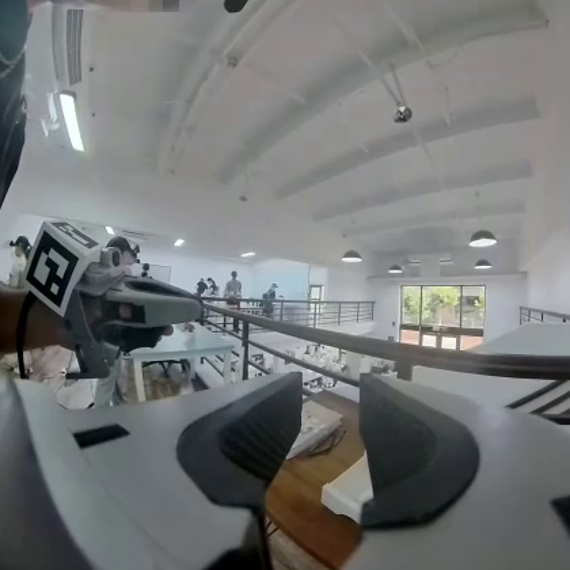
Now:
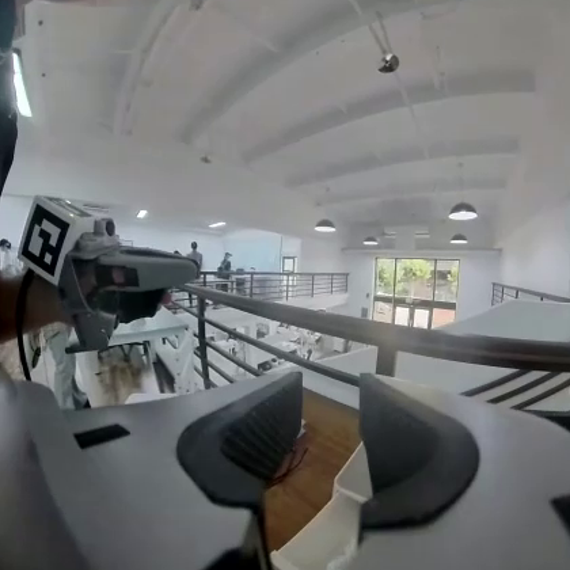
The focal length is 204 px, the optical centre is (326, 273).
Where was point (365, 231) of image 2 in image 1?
[390, 260]
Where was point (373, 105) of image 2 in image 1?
[392, 145]
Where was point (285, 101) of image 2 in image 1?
[313, 145]
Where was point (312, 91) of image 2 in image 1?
[337, 136]
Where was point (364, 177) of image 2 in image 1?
[387, 209]
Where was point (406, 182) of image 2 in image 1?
[427, 212]
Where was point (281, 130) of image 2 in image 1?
[309, 171]
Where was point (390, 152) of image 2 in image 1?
[410, 186]
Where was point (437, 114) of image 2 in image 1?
[451, 149]
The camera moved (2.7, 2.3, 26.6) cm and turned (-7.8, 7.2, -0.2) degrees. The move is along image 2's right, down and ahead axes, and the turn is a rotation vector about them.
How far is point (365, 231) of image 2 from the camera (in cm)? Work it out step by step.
Same point in image 1: (390, 260)
Lens distortion: small
With the camera's turn undone = (390, 260) rotated by (7.8, -7.2, 0.2) degrees = (364, 233)
Parallax in y = 233 - 231 = 2 px, too small to triangulate
Depth ≈ 697.9 cm
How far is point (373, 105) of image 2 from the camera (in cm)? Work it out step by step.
Same point in image 1: (392, 145)
Lens distortion: too large to triangulate
Depth ≈ 276.9 cm
